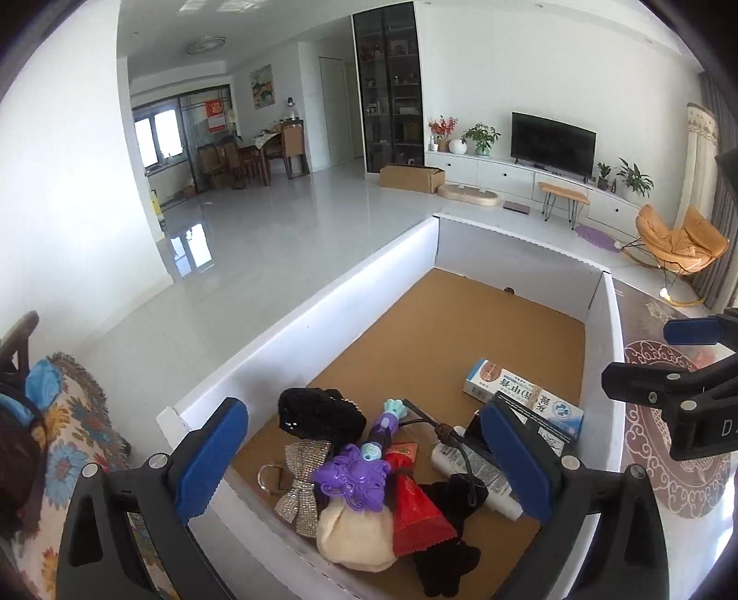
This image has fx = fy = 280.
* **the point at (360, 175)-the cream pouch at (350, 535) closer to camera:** The cream pouch at (350, 535)
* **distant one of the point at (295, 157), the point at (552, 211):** The point at (295, 157)
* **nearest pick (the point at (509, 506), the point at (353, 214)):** The point at (509, 506)
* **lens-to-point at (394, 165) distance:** 2.67 m
